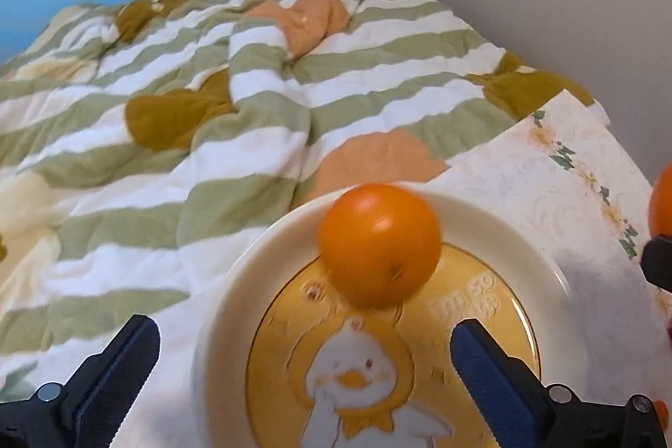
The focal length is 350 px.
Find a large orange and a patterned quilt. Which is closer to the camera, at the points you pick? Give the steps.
Large orange: at (379, 235), depth ≈ 14.4 cm
Patterned quilt: at (99, 179), depth ≈ 44.8 cm
Depths: 14.4 < 44.8
Closer to the camera: large orange
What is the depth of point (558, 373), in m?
0.140
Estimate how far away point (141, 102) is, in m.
0.461
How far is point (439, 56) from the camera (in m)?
0.605
